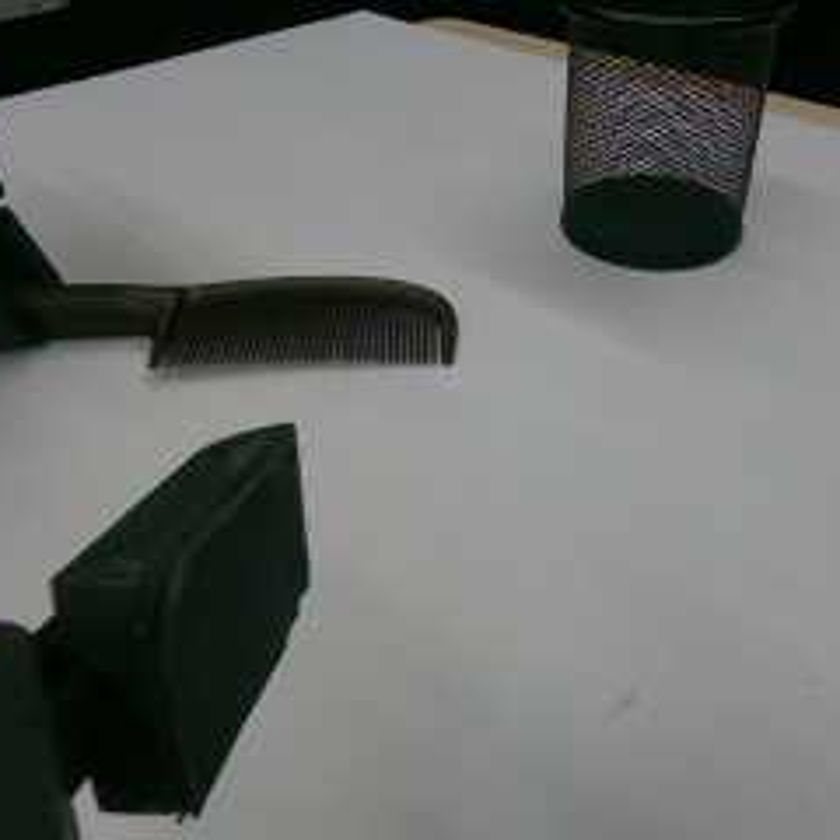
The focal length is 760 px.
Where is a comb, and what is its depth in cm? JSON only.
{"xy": [278, 320], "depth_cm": 28.3}
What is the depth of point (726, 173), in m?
0.303
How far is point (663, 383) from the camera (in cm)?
26.8
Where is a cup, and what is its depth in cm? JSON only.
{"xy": [670, 57], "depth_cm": 26.6}
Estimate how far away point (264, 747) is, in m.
0.169
